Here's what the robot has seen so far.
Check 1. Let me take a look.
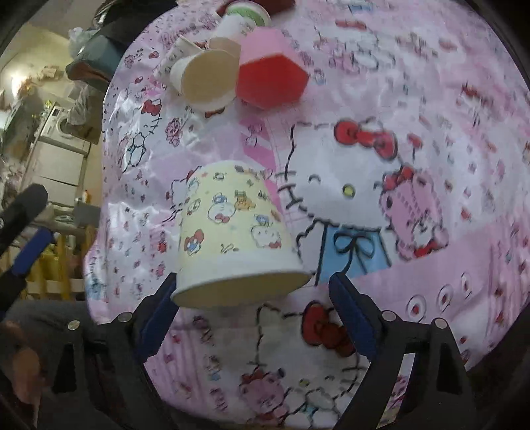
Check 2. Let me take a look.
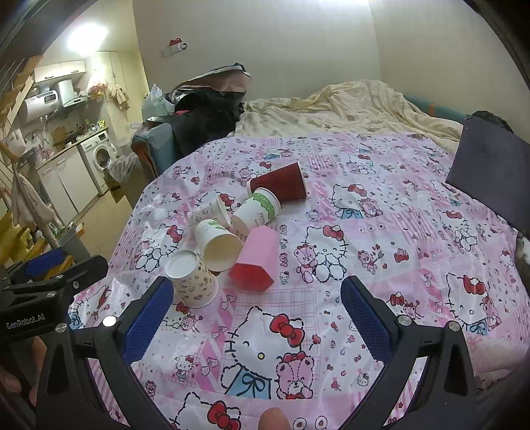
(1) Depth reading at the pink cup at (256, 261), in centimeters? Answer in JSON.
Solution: {"value_cm": 27.4}
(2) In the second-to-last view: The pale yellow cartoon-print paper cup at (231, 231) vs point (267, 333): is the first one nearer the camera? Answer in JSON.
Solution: {"value": true}
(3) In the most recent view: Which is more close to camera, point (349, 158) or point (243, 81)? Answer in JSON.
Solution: {"value": "point (349, 158)"}
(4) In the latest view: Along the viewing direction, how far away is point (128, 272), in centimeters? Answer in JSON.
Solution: {"value_cm": 33.2}
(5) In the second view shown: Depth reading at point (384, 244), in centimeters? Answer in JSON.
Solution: {"value_cm": 31.7}
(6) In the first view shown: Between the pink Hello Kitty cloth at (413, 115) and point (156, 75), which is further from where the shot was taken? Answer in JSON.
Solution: {"value": "point (156, 75)"}
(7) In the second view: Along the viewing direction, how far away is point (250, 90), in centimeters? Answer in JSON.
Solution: {"value_cm": 143.8}
